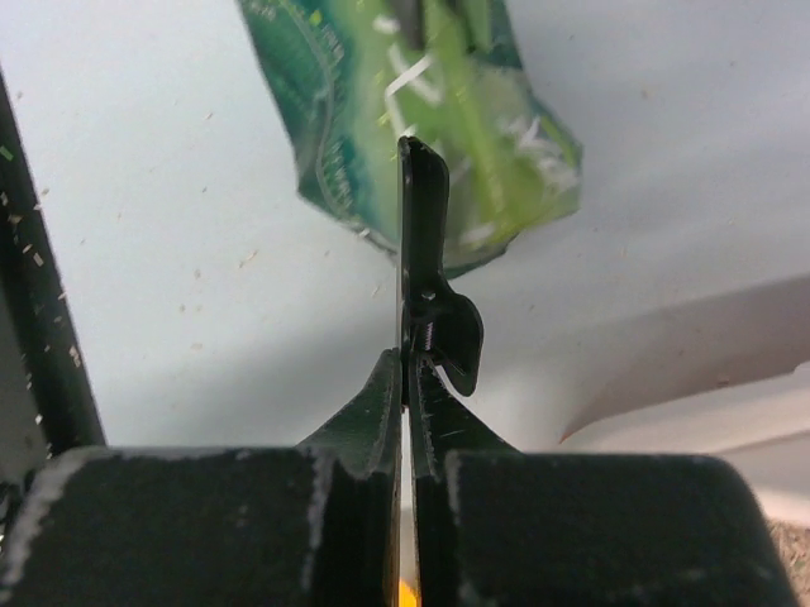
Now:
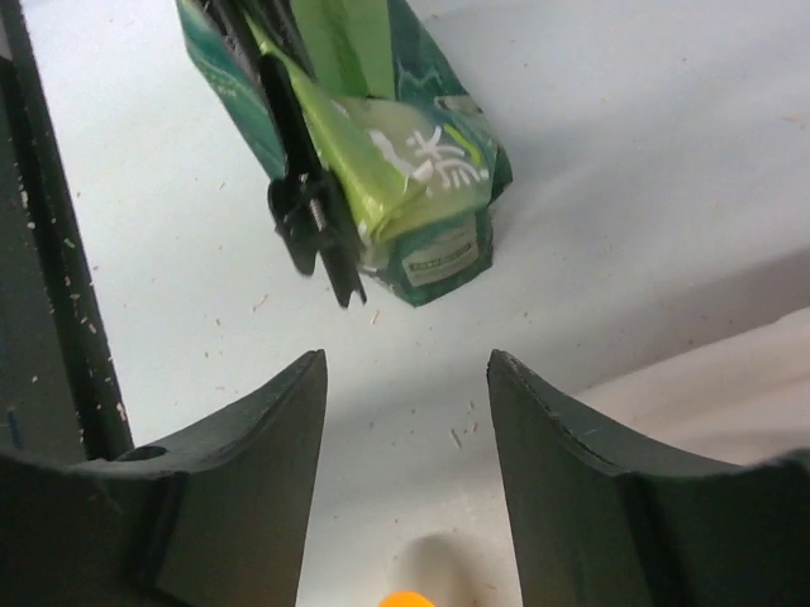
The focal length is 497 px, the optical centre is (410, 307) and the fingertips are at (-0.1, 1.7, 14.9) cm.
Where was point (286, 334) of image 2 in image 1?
[278, 296]
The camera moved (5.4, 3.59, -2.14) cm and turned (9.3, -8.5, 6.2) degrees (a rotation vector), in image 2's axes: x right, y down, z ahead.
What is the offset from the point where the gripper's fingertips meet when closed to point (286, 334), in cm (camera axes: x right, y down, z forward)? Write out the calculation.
Same point in image 1: (278, 296)
Lens distortion: small
With the camera's turn undone = (278, 296) rotated by (-9.3, 8.5, -6.2) degrees = (357, 387)
Parallax in x = 357 − 286 = 71 px
Pixels from centre = 357 − 410 = -53 px
Depth = (focal length × move right − pixels from centre × move ahead) ÷ parallax = (497 × 5.4 − (-53) × (-2.14)) ÷ 71 = (2683.8 − 113.42) ÷ 71 = 2570.38 ÷ 71 = 36.2 cm
Right of the camera = (x − centre x) × depth ÷ focal length = (286 − 410) × 36.2 ÷ 497 = -9.0 cm
Down from the camera = (y − centre y) × depth ÷ focal length = (334 − 307) × 36.2 ÷ 497 = 2.0 cm
From the fingertips = (right, down, depth) − fingertips = (-9.0, 2.0, 36.2) − (-0.1, 1.7, 14.9) = (-8.9, 0.3, 21.3) cm
Between the fingers? no
